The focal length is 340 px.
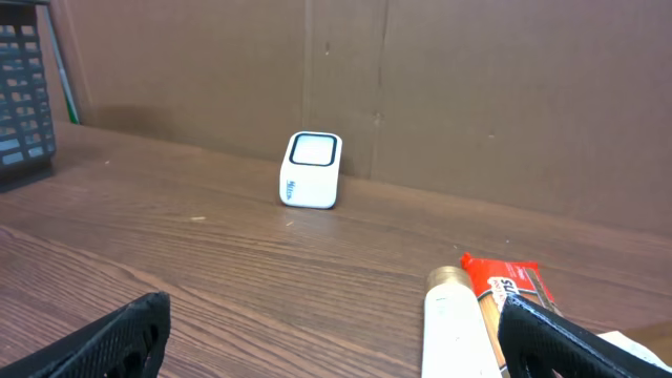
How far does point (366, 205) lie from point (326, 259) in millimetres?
162

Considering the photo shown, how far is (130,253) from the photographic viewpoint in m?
0.41

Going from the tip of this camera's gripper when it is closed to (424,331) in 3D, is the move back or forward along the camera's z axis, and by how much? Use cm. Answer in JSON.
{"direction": "forward", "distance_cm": 20.6}

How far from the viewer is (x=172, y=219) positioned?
488mm

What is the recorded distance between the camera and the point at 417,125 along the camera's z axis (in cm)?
58.5

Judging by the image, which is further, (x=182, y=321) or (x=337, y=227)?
(x=337, y=227)

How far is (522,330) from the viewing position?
0.274 ft

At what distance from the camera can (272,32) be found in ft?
2.03

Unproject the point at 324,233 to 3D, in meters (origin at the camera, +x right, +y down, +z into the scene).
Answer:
(-0.011, 0.064, 0.476)

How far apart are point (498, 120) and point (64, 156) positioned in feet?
2.69

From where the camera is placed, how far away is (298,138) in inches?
22.93

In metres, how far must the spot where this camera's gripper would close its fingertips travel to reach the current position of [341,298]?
0.28

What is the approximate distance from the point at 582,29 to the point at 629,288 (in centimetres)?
33.7

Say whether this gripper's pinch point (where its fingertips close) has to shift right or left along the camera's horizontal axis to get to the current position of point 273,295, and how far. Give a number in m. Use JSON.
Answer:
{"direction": "left", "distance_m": 0.063}

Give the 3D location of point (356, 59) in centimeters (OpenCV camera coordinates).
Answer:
(4.0, -21.9, 58.1)

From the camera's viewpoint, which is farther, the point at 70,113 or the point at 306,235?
the point at 70,113

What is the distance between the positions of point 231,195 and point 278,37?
0.30 meters

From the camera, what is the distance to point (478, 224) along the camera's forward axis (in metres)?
0.52

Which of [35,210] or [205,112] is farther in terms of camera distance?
[205,112]

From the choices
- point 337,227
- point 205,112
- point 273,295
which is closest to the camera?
point 273,295

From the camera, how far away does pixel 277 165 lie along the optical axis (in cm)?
69.8

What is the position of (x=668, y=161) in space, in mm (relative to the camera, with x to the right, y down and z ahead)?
(472, -37, 476)

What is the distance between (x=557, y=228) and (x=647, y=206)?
5.19 inches

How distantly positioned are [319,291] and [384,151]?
0.33 m

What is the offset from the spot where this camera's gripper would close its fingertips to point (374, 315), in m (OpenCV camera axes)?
(0.042, 0.094, 0.248)

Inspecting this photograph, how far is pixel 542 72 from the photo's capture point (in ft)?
1.61

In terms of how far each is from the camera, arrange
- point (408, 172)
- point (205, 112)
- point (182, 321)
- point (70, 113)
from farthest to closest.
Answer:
point (70, 113) > point (205, 112) > point (408, 172) > point (182, 321)
